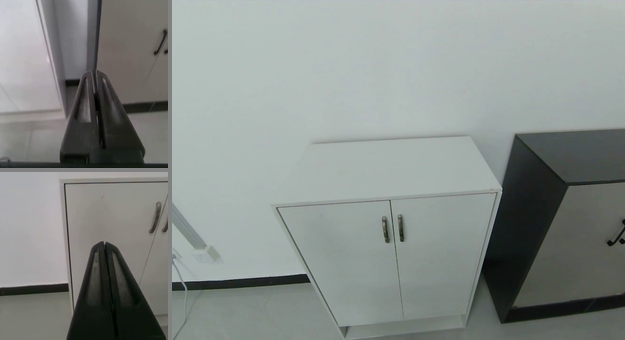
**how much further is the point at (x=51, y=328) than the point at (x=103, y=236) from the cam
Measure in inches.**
15.8 inches

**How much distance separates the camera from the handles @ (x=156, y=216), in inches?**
16.6 inches

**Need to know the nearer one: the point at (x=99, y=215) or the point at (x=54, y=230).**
the point at (x=99, y=215)

